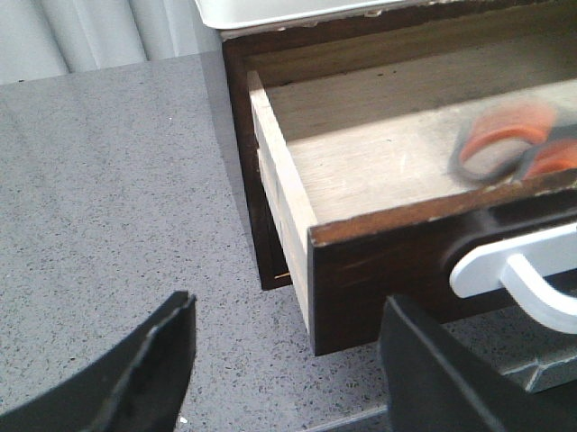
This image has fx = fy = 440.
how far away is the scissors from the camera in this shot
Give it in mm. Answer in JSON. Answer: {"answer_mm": 293}
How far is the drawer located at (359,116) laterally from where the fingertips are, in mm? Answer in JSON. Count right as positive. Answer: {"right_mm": 52}
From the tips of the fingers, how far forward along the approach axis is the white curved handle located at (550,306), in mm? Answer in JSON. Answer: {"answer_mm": 37}
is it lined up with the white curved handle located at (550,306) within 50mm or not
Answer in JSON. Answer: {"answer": false}
